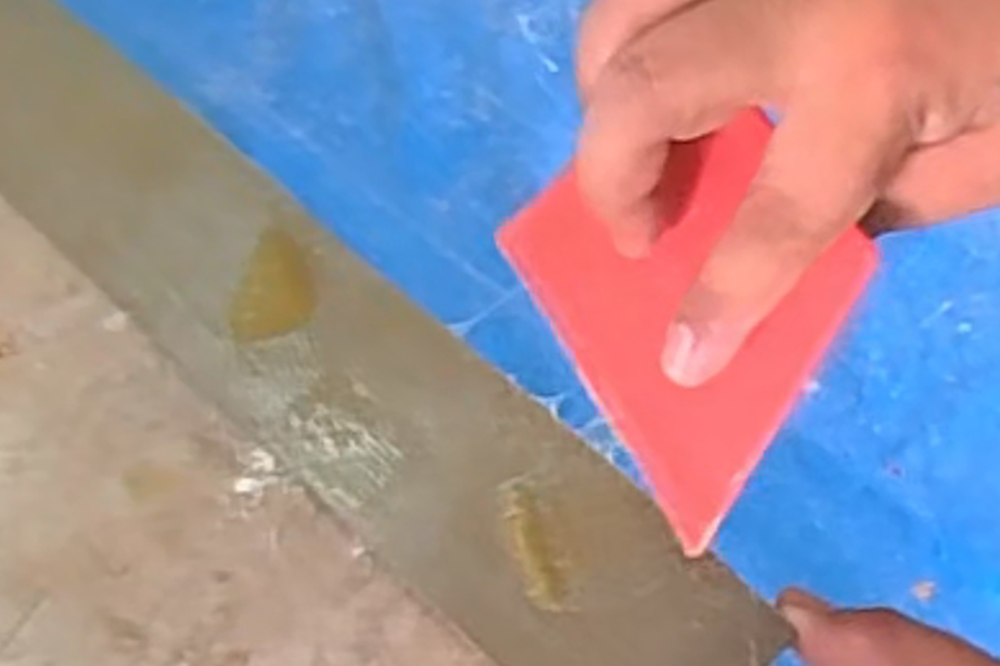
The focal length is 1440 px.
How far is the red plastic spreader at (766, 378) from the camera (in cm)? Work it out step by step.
Endpoints: (512, 216), (710, 544)
Actual span ~ 9.4 cm
Apparent span = sqrt((710 - 512)**2 + (544 - 216)**2) = 383 px
Distance from the camera = focal length * actual span / apparent span = 1440 * 9.4 / 383 = 35.3 cm
